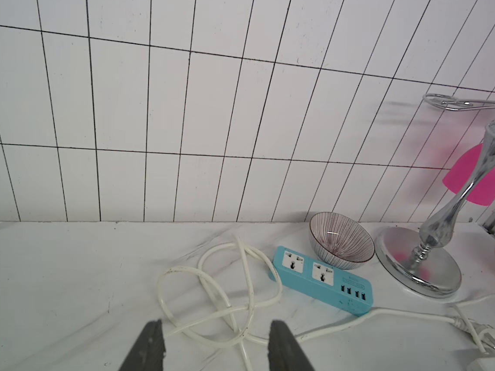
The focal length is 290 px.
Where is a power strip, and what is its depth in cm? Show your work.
Location: (341, 289)
Edges: (316, 298), (329, 265)
Apparent span = √((329 - 316)² + (298 - 265)²) = 35 px
Real span ≈ 5.5 cm
Depth = focal length × real span / apparent span = 290 × 5.5 / 35 = 45.6 cm
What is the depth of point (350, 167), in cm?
57.0
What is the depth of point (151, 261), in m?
0.471
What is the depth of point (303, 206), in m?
0.603
